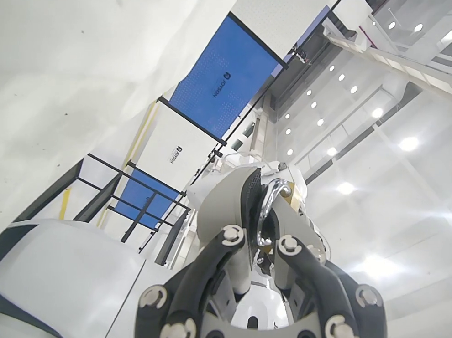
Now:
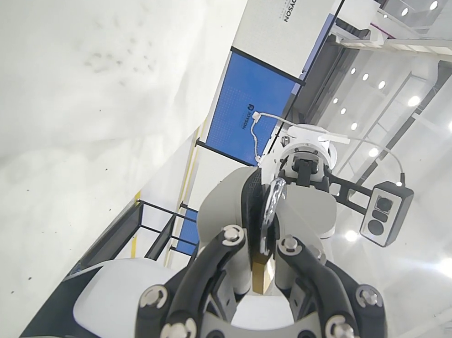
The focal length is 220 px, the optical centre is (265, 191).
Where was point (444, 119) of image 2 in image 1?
[398, 136]
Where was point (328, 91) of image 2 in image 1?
[305, 81]
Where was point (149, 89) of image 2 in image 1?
[148, 23]
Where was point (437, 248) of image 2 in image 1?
[365, 247]
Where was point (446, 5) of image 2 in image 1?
[429, 31]
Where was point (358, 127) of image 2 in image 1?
[323, 124]
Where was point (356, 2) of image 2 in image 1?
[352, 1]
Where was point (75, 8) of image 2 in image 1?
out of view
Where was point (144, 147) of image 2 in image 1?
[118, 94]
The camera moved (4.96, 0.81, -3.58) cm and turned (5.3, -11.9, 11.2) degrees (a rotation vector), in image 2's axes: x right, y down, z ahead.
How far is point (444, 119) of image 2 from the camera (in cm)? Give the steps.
In image 1: (398, 136)
Lens distortion: too large to triangulate
Estimated depth: about 775.7 cm
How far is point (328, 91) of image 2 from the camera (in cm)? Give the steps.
In image 1: (305, 81)
Lens distortion: small
Corrected for the turn = (305, 81) rotated by (-5.3, 11.9, -11.2) degrees = (331, 91)
Disparity in x = 331 - 328 = 3 px, too small to triangulate
Estimated depth: about 1229.0 cm
